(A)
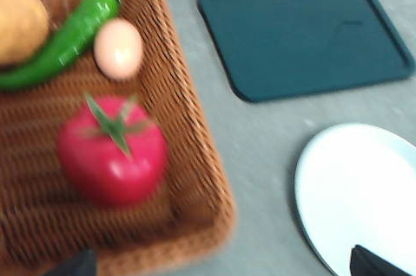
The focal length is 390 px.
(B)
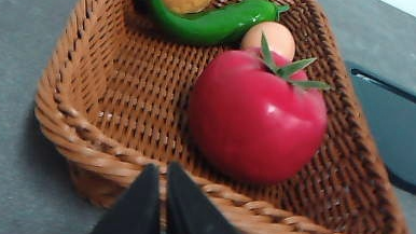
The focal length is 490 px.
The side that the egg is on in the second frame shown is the right.
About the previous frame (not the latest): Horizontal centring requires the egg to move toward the right.
